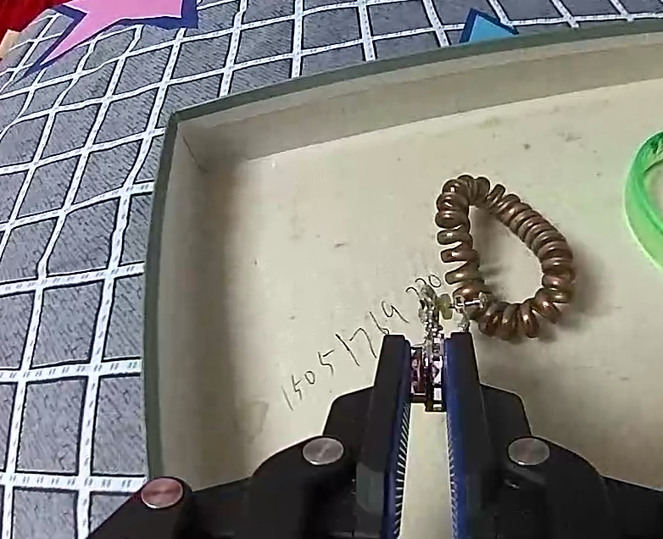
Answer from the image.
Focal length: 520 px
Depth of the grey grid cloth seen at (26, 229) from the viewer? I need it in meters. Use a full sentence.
Looking through the camera, the grey grid cloth seen at (26, 229) is about 0.231 meters away.

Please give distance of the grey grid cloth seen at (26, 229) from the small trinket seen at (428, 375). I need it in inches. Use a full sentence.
The segment joining the grey grid cloth seen at (26, 229) and the small trinket seen at (428, 375) has a length of 8.4 inches.

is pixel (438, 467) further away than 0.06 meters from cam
Yes

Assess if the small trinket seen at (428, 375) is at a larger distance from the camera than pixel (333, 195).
No

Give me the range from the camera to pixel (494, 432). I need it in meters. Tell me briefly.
The range from the camera to pixel (494, 432) is 0.087 meters.

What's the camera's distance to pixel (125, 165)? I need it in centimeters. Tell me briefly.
The distance from the camera to pixel (125, 165) is 24.3 centimeters.

